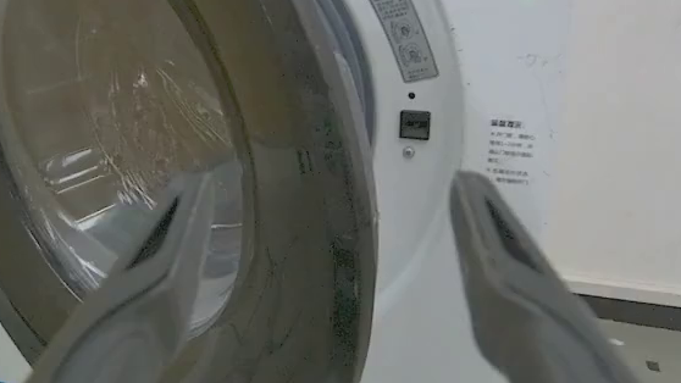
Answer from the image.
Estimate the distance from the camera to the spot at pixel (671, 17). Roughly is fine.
80 cm

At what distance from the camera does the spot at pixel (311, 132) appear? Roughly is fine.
25 cm

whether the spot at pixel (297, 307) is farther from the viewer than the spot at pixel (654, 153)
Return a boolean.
False

